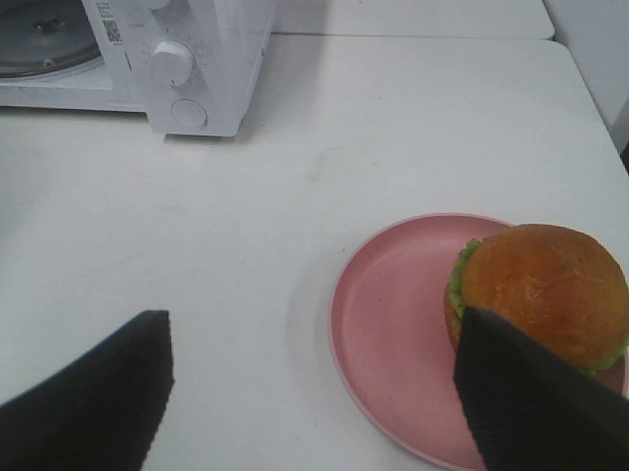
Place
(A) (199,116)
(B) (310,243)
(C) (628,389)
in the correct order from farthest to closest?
(A) (199,116) > (B) (310,243) > (C) (628,389)

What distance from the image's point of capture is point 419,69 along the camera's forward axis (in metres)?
0.625

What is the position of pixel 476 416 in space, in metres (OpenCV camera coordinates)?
(0.036, 0.040, 0.111)

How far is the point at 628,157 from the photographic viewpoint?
1.862 feet

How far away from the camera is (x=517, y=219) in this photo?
0.466 metres

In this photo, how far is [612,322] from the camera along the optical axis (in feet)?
0.924

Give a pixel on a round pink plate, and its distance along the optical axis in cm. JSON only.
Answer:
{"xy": [393, 316], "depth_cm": 39.6}

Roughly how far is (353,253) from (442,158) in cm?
18.2

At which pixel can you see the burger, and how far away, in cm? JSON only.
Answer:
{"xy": [542, 286], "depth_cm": 29.4}

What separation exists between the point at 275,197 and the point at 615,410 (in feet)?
1.404

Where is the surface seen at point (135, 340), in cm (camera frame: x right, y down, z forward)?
(-3.5, 2.1, 9.9)

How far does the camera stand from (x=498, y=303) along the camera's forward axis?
0.310 meters

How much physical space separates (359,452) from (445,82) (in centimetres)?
44.8

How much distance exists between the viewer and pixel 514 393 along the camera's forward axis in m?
0.094

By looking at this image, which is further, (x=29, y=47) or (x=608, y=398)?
(x=29, y=47)

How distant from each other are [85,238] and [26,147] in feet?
0.547

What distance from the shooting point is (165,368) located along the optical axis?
0.380 ft

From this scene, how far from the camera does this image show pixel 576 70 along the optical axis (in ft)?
2.025

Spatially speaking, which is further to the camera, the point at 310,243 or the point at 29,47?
the point at 29,47
